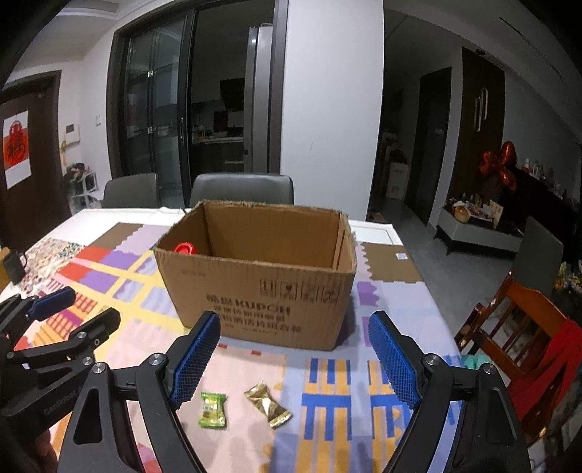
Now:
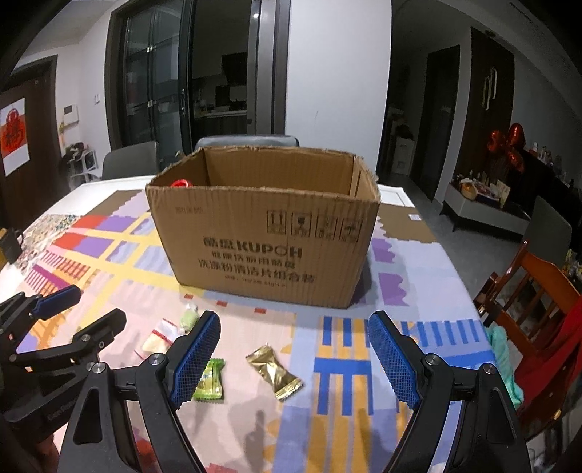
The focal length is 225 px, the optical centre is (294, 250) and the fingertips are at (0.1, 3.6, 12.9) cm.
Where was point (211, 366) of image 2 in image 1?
[215, 399]
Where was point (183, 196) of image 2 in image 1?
[188, 262]
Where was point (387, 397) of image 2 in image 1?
[363, 426]
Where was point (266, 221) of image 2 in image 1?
[260, 286]
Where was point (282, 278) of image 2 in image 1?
[274, 328]
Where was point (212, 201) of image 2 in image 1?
[213, 269]
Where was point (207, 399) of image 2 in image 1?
[212, 426]
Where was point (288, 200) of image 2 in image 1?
[277, 273]
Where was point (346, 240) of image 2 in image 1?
[326, 301]
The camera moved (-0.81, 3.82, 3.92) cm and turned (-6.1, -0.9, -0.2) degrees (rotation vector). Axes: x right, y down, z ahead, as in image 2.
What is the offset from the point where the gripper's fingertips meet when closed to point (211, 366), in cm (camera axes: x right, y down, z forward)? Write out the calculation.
Same point in image 1: (215, 399)
Lens distortion: too large to triangulate
Estimated depth: about 18.8 cm
Right of the camera: about -8.1 cm
Down from the camera: about 11.2 cm
Offset = (right, down, depth) - fingertips = (-8.1, 11.2, 18.8) - (0.1, 3.6, 12.9) = (-8.2, 7.6, 5.9) cm
Between the fingers? no
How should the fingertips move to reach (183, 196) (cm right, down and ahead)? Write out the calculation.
Same point in image 1: (188, 262)
Lens distortion: too large to triangulate
Estimated depth: about 18.7 cm
Right of the camera: about -10.4 cm
Down from the camera: about -5.0 cm
Offset = (right, down, depth) - fingertips = (-10.4, -5.0, 18.7) - (0.1, 3.6, 12.9) = (-10.5, -8.6, 5.8) cm
Between the fingers? no
